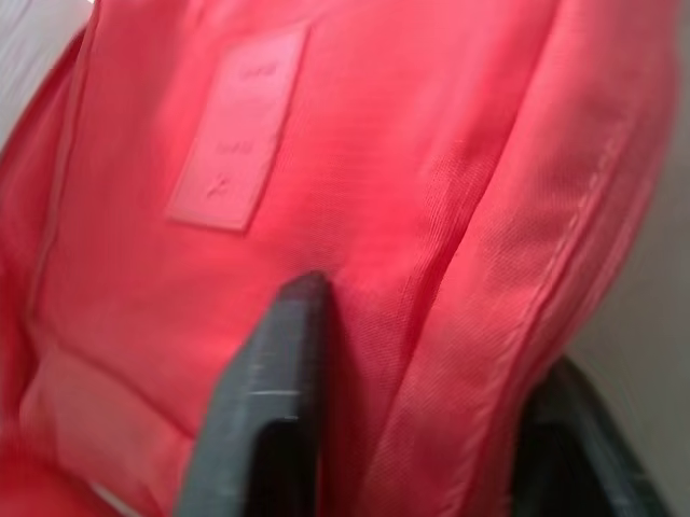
Which one is more in the foreground, the surface at (348, 222) or the surface at (494, 383)?
Answer:
the surface at (494, 383)
So how far away from us is the surface at (166, 408) in this picture?
Answer:
roughly 112 mm
Distance, the surface at (410, 354) to the surface at (155, 391)?
Answer:
roughly 76 mm
